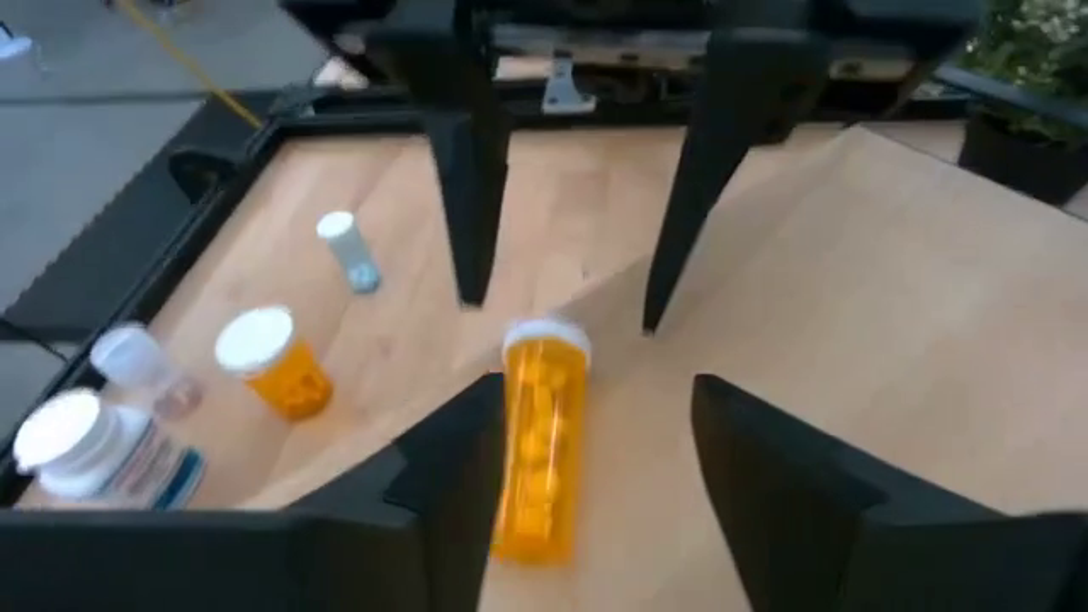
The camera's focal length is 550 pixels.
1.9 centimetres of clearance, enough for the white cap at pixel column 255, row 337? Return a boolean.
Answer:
false
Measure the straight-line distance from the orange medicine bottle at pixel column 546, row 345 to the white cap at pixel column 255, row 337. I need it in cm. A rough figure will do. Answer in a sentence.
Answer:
A string stretched from the orange medicine bottle at pixel column 546, row 345 to the white cap at pixel column 255, row 337 would measure 23 centimetres.
